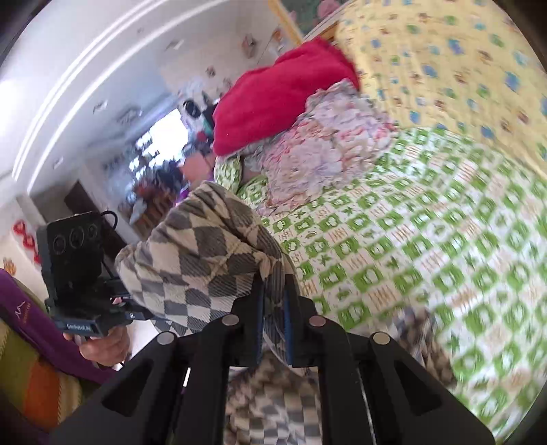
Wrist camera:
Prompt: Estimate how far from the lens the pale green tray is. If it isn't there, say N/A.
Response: N/A

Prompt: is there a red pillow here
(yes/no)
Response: Yes

